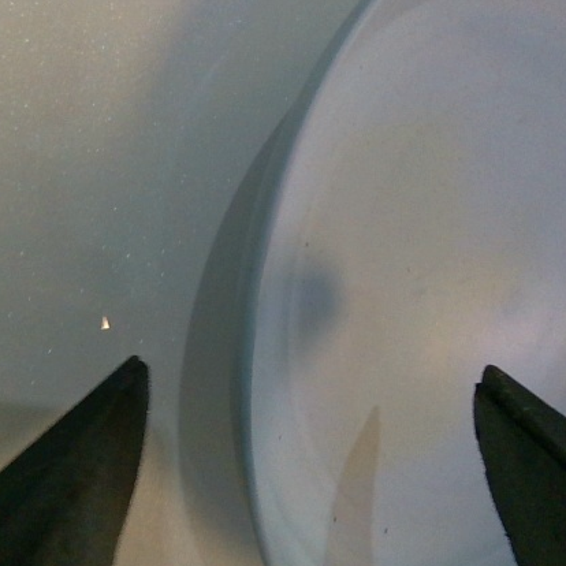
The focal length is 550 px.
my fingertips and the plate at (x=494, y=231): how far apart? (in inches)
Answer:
approx. 3.0 inches
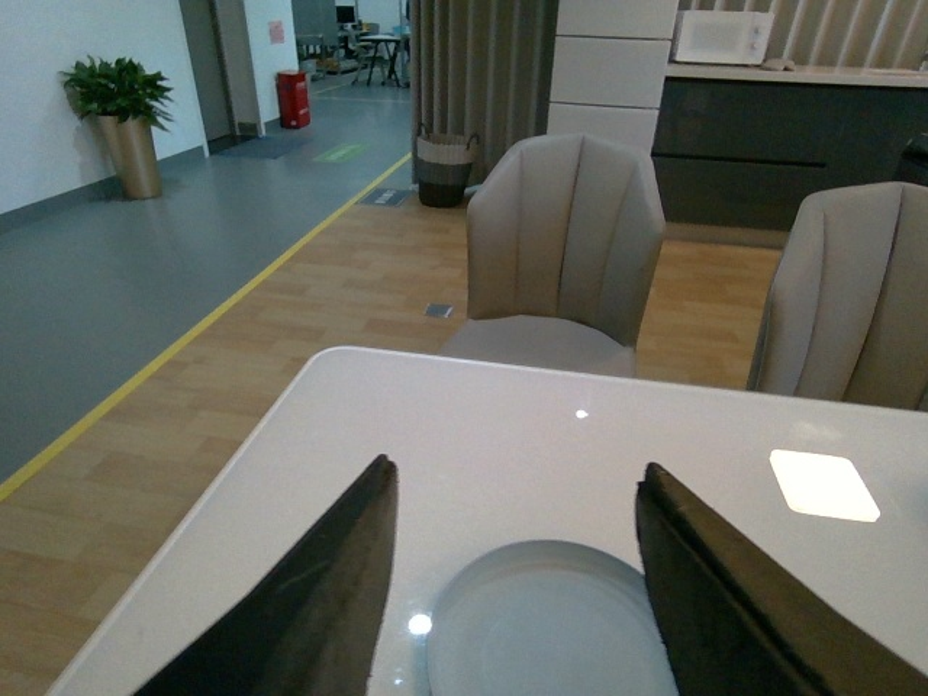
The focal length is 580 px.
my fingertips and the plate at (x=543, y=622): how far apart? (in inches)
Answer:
approx. 16.2 inches
